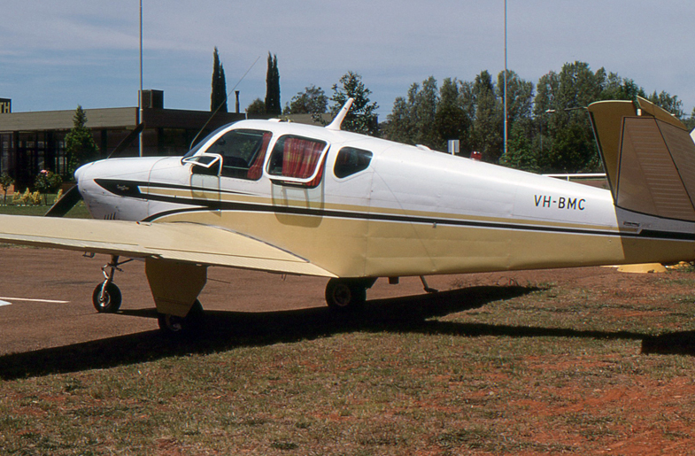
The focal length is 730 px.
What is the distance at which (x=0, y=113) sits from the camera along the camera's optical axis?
6380 centimetres

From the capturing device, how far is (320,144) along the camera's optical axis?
9.42 meters

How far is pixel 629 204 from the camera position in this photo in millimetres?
7736

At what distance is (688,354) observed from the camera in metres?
7.47

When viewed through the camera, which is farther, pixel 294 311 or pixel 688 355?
pixel 294 311

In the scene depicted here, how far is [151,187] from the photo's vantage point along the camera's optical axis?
33.8ft

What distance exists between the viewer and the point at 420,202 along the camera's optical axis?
8.90 m

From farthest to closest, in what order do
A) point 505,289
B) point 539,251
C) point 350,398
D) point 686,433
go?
point 505,289 → point 539,251 → point 350,398 → point 686,433

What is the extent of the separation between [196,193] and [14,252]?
40.5 ft

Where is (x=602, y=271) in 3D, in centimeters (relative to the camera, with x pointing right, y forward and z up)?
(529, 1492, -90)

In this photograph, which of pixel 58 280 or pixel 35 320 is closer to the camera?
pixel 35 320

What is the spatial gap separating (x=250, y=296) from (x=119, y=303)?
257cm

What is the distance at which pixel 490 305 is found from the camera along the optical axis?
37.1 feet

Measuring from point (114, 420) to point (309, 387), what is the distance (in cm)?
175

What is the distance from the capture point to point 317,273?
9.23m

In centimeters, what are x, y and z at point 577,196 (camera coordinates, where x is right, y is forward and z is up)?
(264, 825, 36)

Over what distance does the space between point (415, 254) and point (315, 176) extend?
5.34 feet

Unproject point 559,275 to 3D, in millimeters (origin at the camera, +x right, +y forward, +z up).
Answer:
(4278, 14521, -963)

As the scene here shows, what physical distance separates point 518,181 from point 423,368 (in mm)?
2636

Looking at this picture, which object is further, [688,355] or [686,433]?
[688,355]

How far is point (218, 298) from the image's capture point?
12.6 m

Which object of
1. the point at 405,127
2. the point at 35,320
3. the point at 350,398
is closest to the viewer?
the point at 350,398

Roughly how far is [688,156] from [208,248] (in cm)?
542
